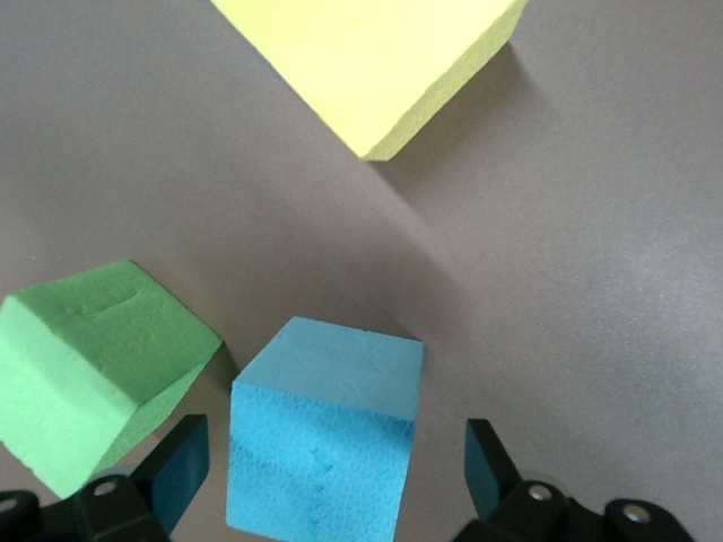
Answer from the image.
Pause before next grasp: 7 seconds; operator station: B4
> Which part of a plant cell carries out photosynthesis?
The chloroplast
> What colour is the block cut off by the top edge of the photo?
Pale yellow
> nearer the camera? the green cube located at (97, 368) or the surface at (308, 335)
The green cube located at (97, 368)
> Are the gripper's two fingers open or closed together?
The gripper's fingers are open, with a wide gap between them.
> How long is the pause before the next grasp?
The pause before the next grasp is 7 seconds.
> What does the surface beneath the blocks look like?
It is a plain, greyish surface with soft shadows on it.
